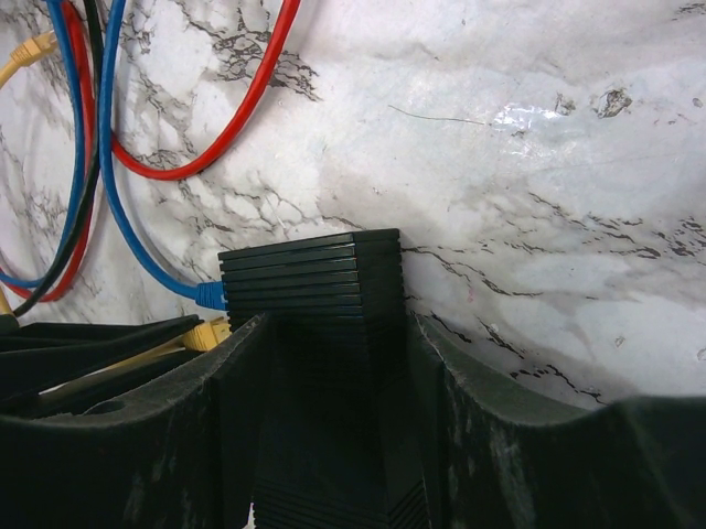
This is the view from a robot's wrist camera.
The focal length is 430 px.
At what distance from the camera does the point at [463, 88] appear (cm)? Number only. 13.6
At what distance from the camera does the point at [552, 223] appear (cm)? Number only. 12.5
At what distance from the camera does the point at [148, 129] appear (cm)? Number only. 23.5
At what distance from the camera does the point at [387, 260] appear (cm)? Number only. 14.4
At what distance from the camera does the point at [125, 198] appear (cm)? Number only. 25.5
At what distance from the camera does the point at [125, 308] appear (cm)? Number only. 26.6
